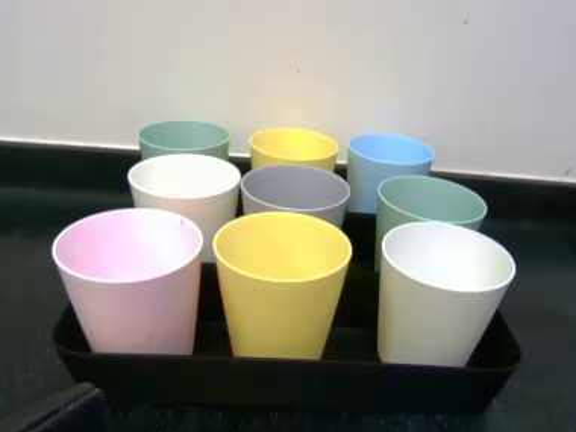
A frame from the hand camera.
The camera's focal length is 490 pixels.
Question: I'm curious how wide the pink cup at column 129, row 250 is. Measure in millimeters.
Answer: 64mm

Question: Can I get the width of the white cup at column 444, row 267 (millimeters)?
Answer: I'd put it at 62mm.

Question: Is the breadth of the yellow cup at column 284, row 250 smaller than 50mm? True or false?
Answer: False.

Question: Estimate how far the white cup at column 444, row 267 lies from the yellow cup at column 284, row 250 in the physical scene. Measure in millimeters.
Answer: It's about 102mm.

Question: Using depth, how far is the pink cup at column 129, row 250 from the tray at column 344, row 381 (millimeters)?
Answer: Close to 141mm.

